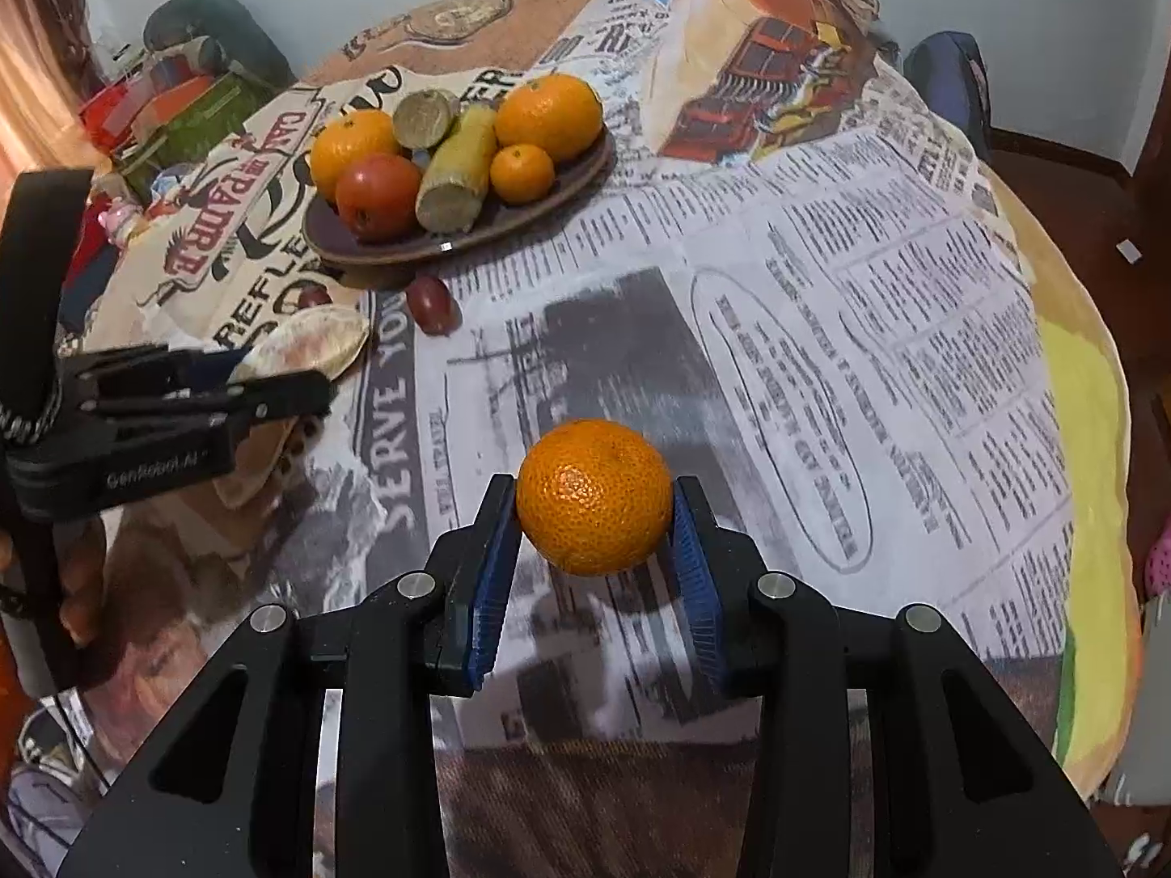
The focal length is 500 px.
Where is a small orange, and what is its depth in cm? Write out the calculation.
Position in the image: (593, 490)
Endpoints: (594, 419), (594, 575)
Size in the image = 575 - 419 = 156 px
True size ≈ 3.5 cm
Depth = focal length * true size / size in the image = 500 * 3.5 / 156 = 11.2 cm
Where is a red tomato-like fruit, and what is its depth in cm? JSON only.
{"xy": [378, 187], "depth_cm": 22.7}
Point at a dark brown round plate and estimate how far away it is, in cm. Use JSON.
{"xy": [328, 234], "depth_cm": 25.7}
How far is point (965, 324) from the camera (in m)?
0.17
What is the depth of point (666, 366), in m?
0.18
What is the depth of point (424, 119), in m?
0.24
